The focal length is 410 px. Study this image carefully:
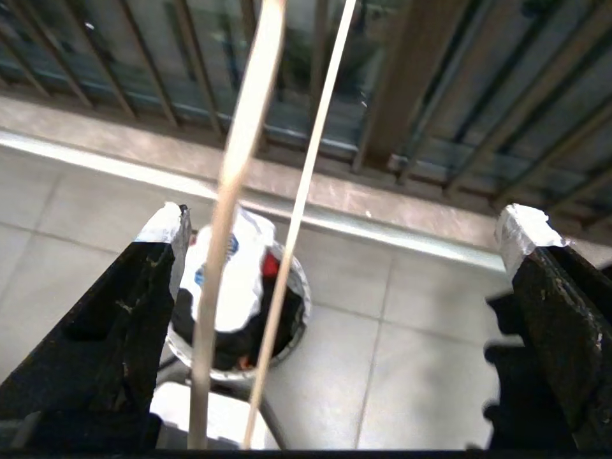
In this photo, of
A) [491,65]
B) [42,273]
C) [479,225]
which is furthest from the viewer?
[42,273]

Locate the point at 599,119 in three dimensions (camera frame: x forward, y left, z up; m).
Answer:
(0.745, -0.537, 0.201)

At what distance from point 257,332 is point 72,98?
849 millimetres

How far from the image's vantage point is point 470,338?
4.303 ft

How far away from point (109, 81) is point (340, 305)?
0.905m

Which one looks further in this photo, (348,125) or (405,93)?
(348,125)

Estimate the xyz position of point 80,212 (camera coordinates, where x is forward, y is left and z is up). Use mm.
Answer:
(1427, 773, 57)

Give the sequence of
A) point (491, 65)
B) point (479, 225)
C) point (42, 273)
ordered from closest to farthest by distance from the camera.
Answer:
point (491, 65)
point (479, 225)
point (42, 273)

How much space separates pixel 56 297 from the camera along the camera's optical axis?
1.351 m

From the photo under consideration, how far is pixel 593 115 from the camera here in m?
0.737

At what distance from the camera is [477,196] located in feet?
3.659

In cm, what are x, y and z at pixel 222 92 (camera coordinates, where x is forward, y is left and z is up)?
(100.6, 20.2, 33.1)

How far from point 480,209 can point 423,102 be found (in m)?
0.423

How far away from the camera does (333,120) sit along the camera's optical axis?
102.6 centimetres

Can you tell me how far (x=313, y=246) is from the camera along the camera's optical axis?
1.382 m

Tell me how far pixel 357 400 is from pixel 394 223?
564mm

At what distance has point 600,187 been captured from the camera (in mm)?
971

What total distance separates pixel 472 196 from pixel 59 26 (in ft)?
3.517

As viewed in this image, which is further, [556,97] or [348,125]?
[348,125]

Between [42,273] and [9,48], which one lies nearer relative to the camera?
[9,48]

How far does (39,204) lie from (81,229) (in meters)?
0.182

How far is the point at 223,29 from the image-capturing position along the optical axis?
79.0 cm

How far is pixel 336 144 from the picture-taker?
1132 millimetres
